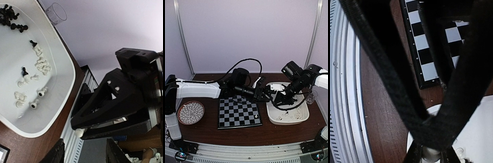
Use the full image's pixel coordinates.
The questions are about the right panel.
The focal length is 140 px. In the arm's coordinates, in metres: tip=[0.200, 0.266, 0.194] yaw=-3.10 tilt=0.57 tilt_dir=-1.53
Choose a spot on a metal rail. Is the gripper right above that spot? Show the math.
Metal rail: at (342, 99)
Spot straight below the gripper: (431, 146)
Error right in the image: about -0.213 m
Error up in the image: about 0.027 m
Image right, in the arm's axes = (cos(yaw), sin(yaw)) = (cos(-3.10), sin(-3.10)) = (-0.999, -0.042)
Image up, in the arm's axes = (-sin(yaw), cos(yaw)) = (0.042, -0.999)
Move = error right * image right + error up * image up = -0.213 * (-0.999, -0.042) + 0.027 * (0.042, -0.999) = (0.214, -0.018) m
New position = tip + move = (0.200, 0.266) + (0.214, -0.018) = (0.414, 0.248) m
Length of the move = sqrt(0.214^2 + (-0.018)^2) = 0.215 m
Lined up (within 0.02 m)? 0.215 >= 0.02, so no
